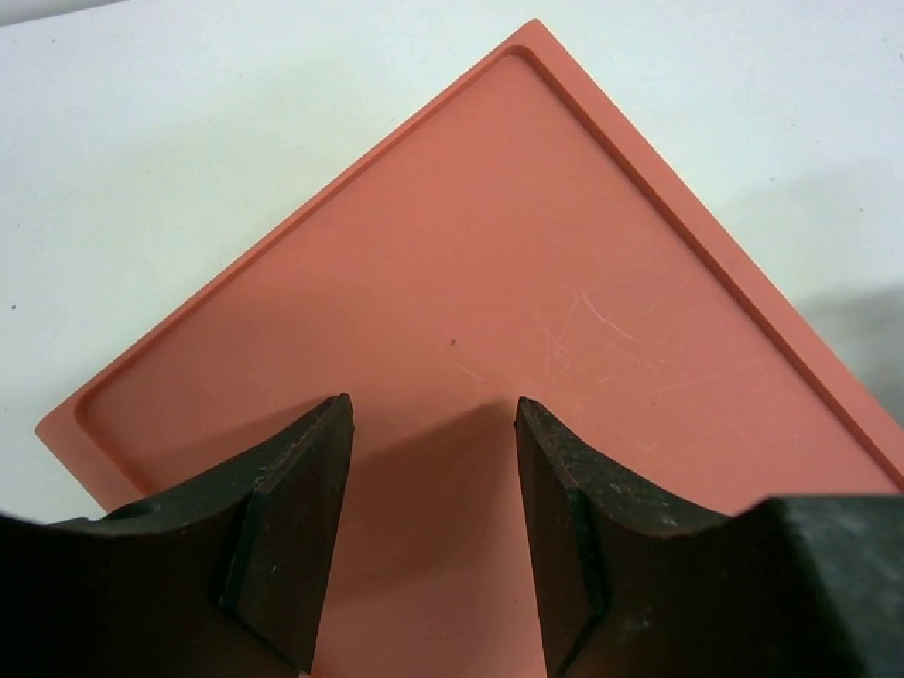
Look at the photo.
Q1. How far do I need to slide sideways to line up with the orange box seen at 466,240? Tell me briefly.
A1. For the orange box seen at 466,240: 1.0 centimetres to the right.

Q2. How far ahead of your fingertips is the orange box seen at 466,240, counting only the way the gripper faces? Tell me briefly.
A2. About 4.4 centimetres.

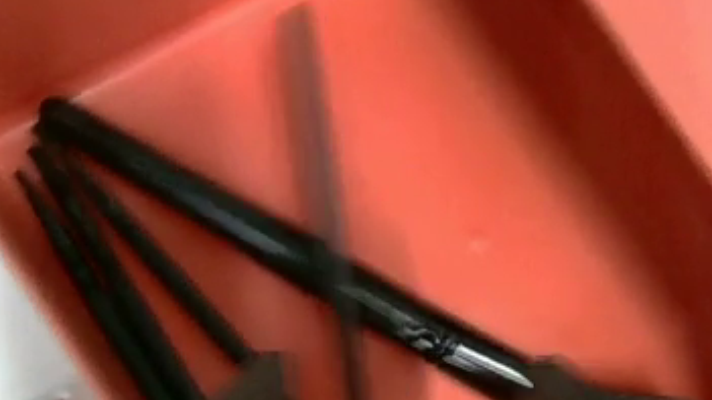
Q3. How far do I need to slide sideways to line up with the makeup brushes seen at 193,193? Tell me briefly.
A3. For the makeup brushes seen at 193,193: 5.3 centimetres to the left.

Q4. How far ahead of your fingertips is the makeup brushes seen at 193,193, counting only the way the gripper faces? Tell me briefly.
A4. About 6.2 centimetres.

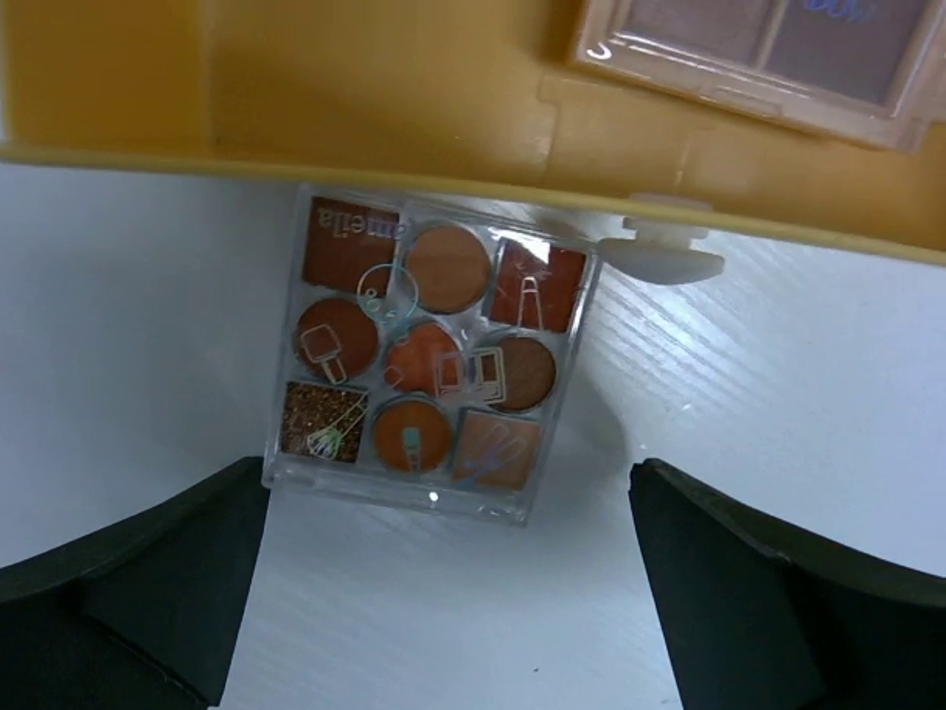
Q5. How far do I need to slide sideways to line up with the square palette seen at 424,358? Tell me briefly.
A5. For the square palette seen at 424,358: 0.5 centimetres to the left.

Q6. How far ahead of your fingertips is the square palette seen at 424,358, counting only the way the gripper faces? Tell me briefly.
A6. About 1.2 centimetres.

